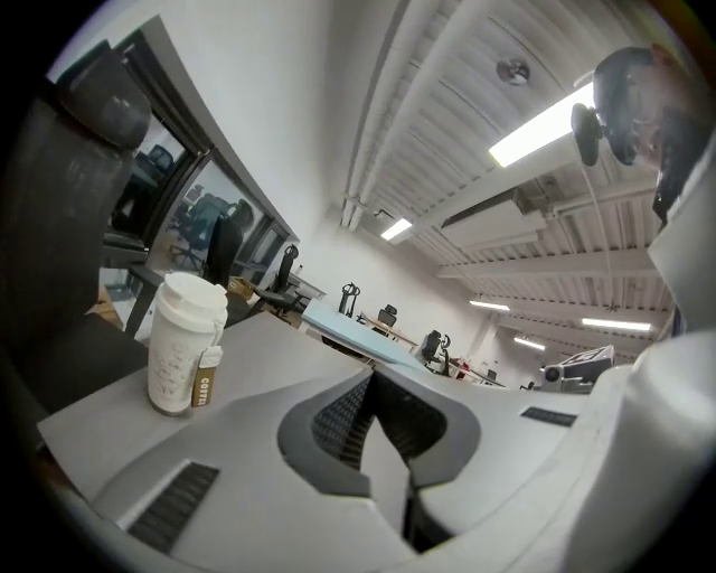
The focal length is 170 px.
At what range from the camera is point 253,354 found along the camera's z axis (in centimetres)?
36.0

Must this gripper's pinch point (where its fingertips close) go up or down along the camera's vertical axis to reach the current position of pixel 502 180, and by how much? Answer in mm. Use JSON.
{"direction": "up", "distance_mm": 997}

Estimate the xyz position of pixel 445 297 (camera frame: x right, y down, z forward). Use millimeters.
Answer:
(2227, 561, 4813)

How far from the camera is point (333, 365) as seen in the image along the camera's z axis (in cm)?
58.2

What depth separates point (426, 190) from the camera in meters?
2.35

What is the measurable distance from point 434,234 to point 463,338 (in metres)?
3.75

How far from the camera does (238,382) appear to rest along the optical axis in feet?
0.82

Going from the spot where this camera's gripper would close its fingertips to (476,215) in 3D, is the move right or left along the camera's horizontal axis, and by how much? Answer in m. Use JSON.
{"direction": "right", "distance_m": 1.301}

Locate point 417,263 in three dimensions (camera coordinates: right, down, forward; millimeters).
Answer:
(1279, -419, 4571)

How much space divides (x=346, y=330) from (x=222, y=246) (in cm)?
96.6

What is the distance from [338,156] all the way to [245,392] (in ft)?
9.70

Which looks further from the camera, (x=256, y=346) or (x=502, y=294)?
(x=502, y=294)

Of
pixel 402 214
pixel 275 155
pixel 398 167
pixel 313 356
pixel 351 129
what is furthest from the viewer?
pixel 402 214

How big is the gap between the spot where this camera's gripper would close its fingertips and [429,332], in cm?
513.2

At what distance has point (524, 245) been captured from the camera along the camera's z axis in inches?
81.49

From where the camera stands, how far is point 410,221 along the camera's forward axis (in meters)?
2.41

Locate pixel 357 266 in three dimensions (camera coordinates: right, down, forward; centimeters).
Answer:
(-35.5, -29.2, 413.7)

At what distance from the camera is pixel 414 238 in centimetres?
404.6

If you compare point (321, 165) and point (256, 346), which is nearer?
point (256, 346)

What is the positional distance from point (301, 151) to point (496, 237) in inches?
101.80

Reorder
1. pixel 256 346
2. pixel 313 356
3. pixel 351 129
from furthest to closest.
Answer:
pixel 351 129, pixel 313 356, pixel 256 346

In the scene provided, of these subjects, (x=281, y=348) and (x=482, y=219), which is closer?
(x=281, y=348)

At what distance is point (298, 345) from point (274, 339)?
0.10m

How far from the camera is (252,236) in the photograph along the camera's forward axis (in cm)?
208.7

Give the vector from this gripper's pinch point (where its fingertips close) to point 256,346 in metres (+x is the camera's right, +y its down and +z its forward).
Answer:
(-0.332, 0.138, 0.291)

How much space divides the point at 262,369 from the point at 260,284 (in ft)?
10.56

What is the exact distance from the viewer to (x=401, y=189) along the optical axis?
8.686 ft
